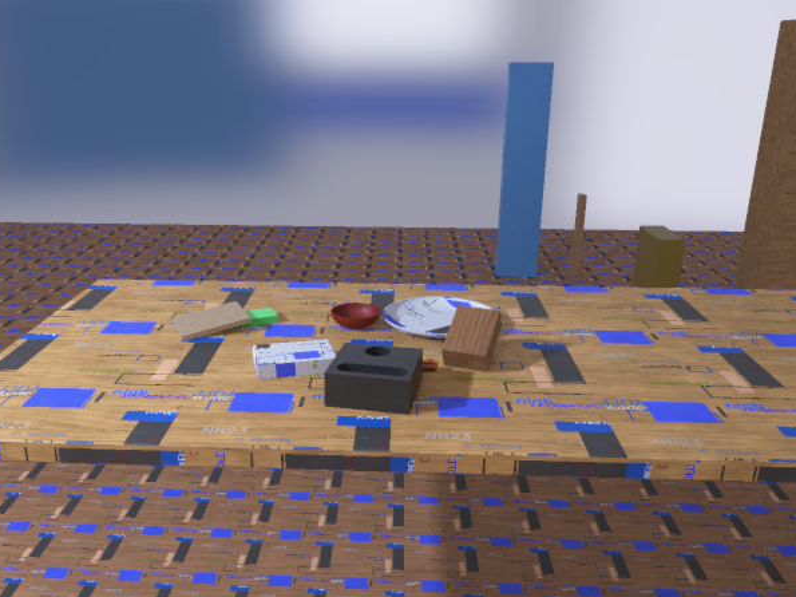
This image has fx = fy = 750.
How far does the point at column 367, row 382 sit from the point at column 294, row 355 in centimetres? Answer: approx. 17.1 cm
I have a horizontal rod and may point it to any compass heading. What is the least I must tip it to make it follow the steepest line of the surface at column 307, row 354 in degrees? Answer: approx. 1°
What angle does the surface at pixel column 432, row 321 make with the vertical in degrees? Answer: approx. 90°
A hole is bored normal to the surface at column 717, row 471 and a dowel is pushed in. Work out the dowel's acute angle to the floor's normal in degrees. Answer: approx. 90°
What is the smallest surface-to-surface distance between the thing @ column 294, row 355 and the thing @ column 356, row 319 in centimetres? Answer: approx. 9.1 cm
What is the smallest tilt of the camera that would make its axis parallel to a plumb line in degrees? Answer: approx. 72°
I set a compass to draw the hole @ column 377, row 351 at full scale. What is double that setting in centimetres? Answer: approx. 3.6 cm
